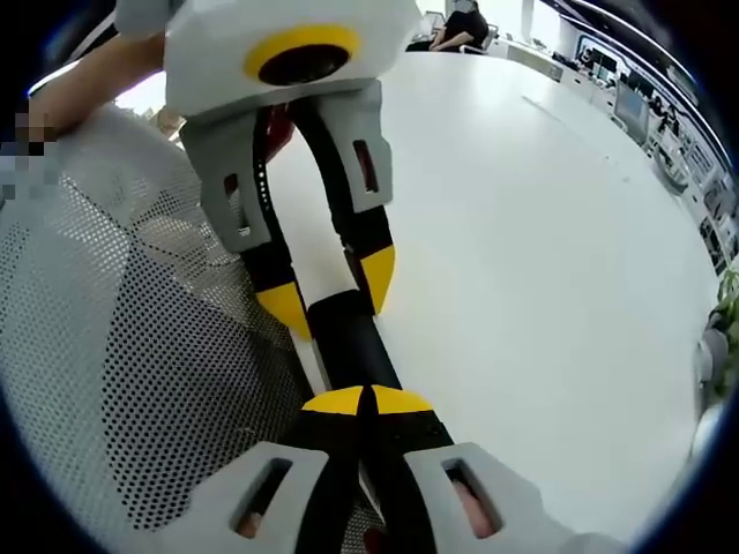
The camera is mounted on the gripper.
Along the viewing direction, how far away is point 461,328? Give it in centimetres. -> 15.1 cm
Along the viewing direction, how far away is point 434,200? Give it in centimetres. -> 20.5 cm
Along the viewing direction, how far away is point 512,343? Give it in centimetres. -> 14.2 cm
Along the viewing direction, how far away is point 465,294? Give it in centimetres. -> 16.2 cm
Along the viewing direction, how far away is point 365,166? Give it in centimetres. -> 10.3 cm
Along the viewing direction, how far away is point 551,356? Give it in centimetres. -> 13.3 cm
